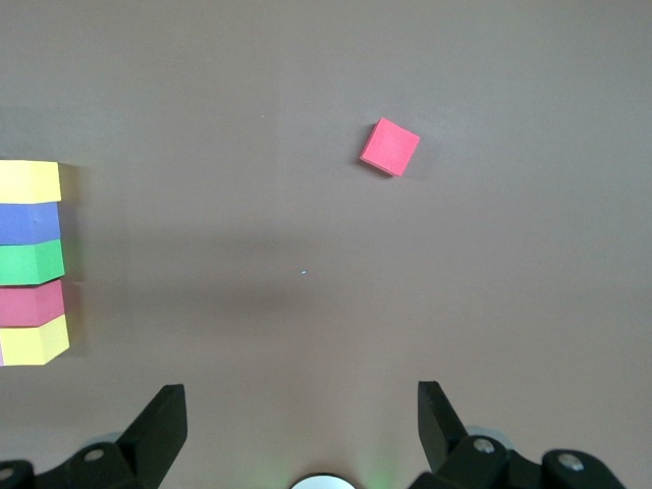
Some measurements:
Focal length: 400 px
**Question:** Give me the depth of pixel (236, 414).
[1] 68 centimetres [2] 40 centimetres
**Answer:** 1

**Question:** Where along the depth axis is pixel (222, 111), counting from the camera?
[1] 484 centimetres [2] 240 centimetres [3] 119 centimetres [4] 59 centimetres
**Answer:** 4

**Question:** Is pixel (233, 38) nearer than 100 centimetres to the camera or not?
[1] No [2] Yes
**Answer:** 2

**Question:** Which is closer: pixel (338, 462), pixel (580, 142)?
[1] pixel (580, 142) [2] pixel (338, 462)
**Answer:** 1

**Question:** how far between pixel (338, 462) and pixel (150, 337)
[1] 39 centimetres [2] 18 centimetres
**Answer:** 1

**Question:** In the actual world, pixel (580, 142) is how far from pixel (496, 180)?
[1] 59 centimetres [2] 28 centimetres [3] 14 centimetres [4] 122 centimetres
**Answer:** 3

